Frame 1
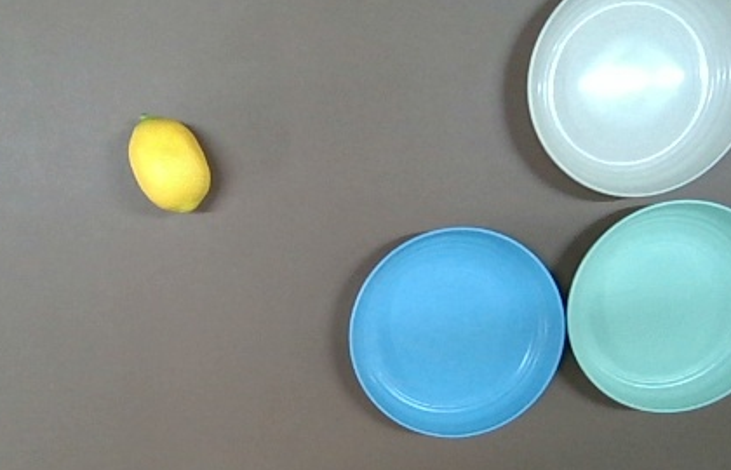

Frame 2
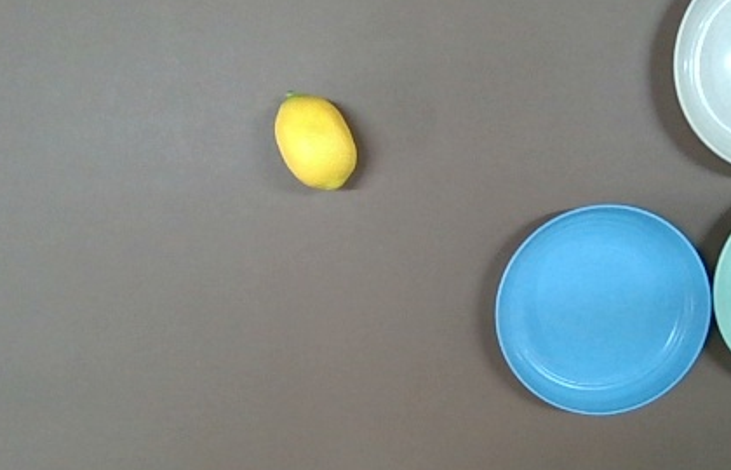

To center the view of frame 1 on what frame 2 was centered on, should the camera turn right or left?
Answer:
Left.
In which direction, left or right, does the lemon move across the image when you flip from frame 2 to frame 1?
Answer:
Left.
